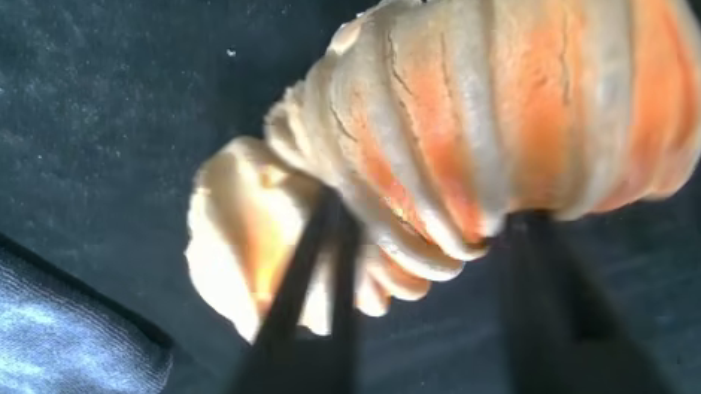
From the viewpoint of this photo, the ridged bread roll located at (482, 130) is 0.081 m away.
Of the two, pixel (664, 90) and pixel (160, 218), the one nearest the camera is pixel (664, 90).
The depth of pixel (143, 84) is 0.126 m.
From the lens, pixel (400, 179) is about 0.091 m away.
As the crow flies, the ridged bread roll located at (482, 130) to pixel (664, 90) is 0.033 m.
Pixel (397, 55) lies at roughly 0.086 m from the camera.
